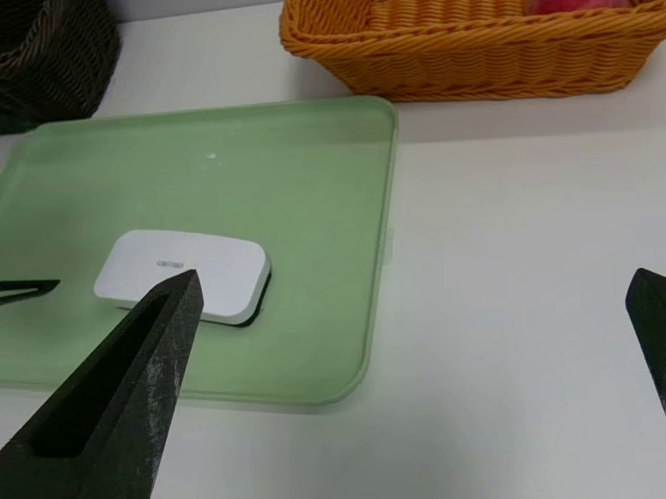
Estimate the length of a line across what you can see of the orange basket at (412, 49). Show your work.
True size ~ 25.1 cm
Opposite edges: (288, 50), (653, 50)
Apparent size = 653 - 288 = 365 px
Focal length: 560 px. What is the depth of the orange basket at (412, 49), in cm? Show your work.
Distance from the camera = focal length * true size / apparent size = 560 * 25.1 / 365 = 38.5 cm
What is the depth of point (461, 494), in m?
0.316
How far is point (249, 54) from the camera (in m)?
0.544
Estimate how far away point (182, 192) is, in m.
0.471
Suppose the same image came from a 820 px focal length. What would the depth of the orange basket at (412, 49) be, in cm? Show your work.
Distance from the camera = focal length * true size / apparent size = 820 * 25.1 / 365 = 56.4 cm
